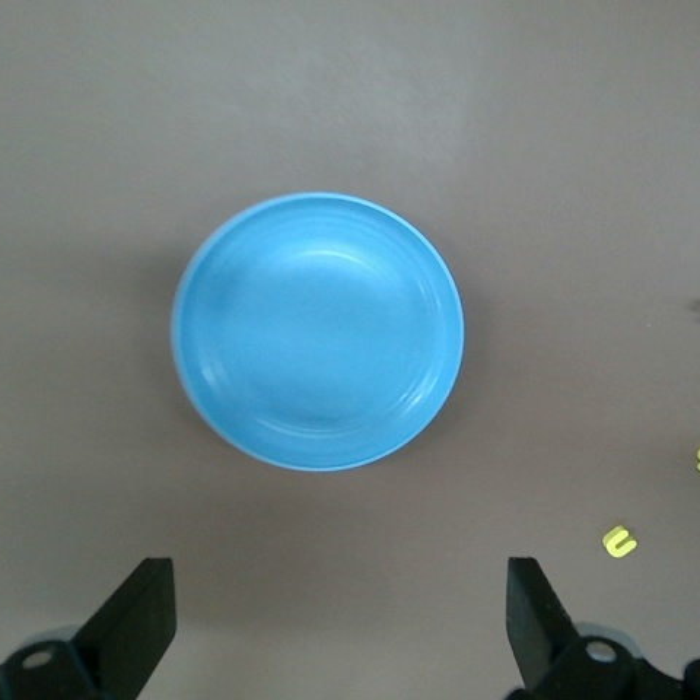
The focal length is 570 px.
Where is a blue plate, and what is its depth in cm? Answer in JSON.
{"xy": [320, 320], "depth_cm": 40.1}
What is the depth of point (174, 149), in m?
0.364
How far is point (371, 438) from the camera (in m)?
0.420
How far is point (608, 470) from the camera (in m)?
0.470
